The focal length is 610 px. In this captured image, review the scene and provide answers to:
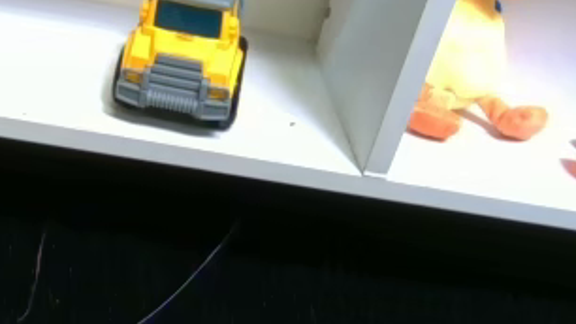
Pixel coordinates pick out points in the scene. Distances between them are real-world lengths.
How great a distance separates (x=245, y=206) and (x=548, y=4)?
0.786 feet

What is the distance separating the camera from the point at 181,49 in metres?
0.28

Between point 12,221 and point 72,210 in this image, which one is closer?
point 12,221

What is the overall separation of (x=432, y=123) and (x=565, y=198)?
79 millimetres

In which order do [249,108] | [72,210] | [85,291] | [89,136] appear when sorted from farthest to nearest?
1. [72,210]
2. [249,108]
3. [85,291]
4. [89,136]

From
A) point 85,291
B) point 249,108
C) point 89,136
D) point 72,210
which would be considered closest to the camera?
point 89,136

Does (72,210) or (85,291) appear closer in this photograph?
(85,291)

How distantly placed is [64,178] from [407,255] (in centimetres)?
24.0

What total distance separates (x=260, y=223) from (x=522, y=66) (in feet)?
0.70

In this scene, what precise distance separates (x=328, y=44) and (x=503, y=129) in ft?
0.40

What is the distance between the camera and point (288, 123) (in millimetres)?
344

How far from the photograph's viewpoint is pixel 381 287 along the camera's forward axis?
390 millimetres

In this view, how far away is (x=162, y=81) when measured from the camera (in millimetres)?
282

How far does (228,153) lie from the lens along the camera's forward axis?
29.8 cm

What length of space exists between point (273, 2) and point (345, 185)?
0.664ft

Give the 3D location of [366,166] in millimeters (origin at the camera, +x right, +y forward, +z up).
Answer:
(37, 310, -3)

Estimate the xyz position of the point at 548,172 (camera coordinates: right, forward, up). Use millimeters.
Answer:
(143, 369, -7)

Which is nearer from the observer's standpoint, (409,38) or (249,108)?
(409,38)

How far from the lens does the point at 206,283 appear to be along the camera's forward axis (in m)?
0.35

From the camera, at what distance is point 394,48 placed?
0.30m

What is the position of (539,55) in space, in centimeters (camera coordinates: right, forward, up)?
(16.9, 46.0, 7.2)

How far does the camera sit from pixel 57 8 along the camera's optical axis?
1.366 ft

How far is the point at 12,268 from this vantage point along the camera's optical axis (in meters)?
0.31
